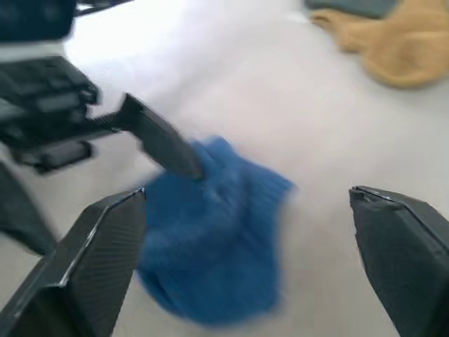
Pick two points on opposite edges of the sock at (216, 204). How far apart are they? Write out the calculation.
Real span ~ 10.6 cm
Edge pixels: (202, 323), (225, 140)
Span in pixels = sqrt((225 - 202)**2 + (323 - 140)**2) = 184 px
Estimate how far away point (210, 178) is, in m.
0.163
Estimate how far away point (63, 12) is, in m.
0.128
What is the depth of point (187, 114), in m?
0.242
